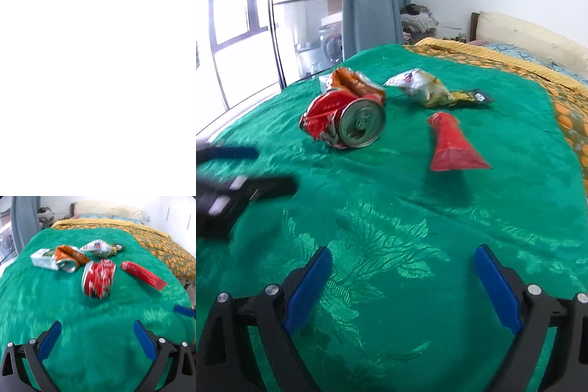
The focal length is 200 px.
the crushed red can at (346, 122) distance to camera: 17.7 centimeters
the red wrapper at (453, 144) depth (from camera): 14.3 centimeters
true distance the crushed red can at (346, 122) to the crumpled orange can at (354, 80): 11.7 centimeters
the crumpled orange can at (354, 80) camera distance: 24.4 centimeters
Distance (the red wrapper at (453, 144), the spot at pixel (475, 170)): 4.6 centimeters
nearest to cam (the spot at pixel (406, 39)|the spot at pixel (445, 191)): The spot at pixel (445, 191)
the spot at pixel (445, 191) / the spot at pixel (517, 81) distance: 54.8 centimeters
